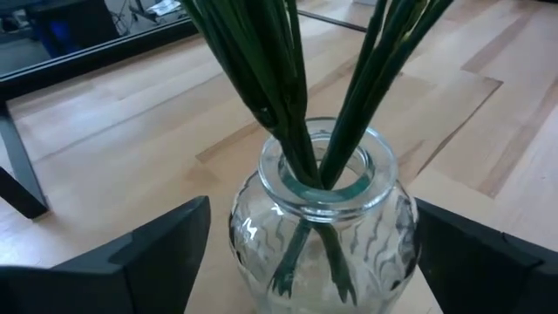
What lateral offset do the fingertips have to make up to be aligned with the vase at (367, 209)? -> Maybe 10 mm right.
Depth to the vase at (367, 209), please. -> It's about 66 mm away.
